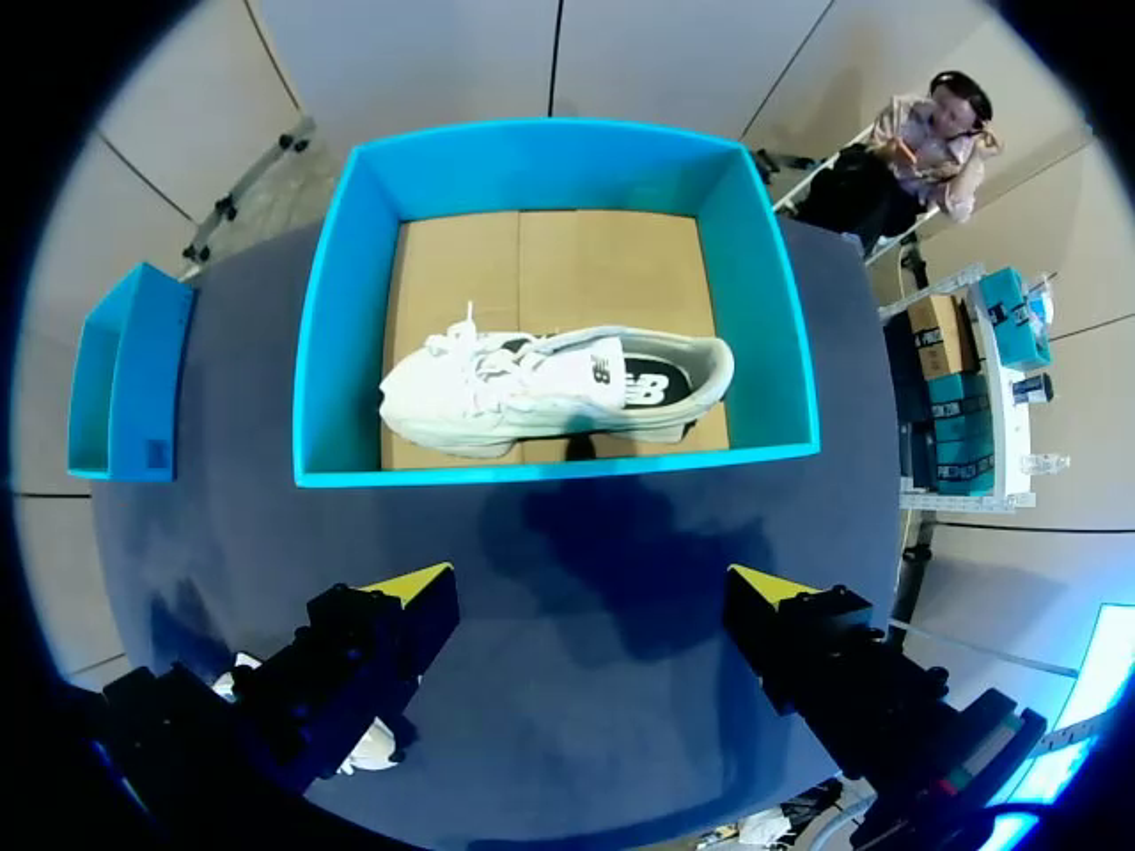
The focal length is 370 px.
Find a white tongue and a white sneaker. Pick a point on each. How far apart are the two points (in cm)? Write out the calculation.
White tongue: at (589, 371), depth: about 25.6 cm
White sneaker: at (470, 394), depth: about 26.0 cm
Gap across the image: about 8.8 cm
Depth gap = 26.0 - 25.6 = 0.4 cm
Straight-line distance = sqrt(gap across the image^2 + depth gap^2) = sqrt(8.8^2 + 0.4^2) = 8.8 cm
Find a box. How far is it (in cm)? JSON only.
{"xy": [545, 163], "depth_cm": 29.2}
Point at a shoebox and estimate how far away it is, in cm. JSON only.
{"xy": [596, 208], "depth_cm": 37.2}
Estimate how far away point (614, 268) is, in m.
0.374
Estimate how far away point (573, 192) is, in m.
0.342
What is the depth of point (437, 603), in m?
0.091
